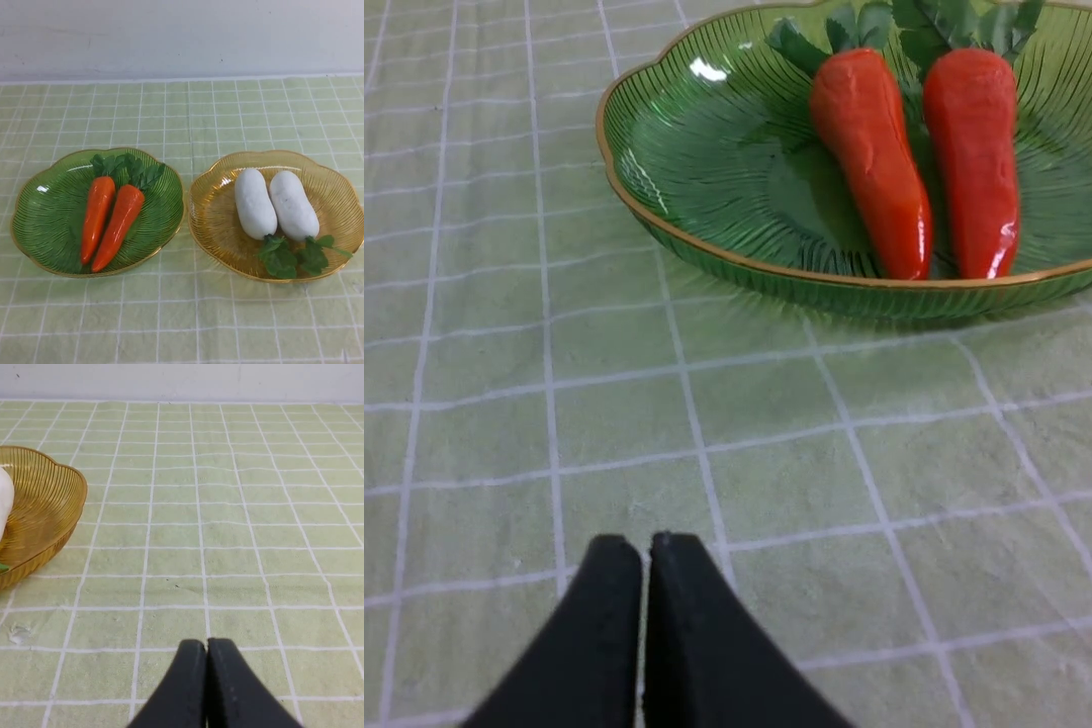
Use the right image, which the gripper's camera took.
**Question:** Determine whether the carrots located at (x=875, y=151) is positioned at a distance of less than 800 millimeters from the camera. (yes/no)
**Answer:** Yes

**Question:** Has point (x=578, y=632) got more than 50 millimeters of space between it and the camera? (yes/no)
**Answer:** Yes

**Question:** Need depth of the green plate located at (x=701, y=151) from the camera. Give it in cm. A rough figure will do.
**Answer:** 42 centimeters

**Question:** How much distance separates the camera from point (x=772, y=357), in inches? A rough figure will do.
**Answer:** 13 inches

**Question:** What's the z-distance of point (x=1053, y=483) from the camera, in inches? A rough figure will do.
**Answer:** 11 inches

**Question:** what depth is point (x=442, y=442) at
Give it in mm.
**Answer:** 300 millimeters

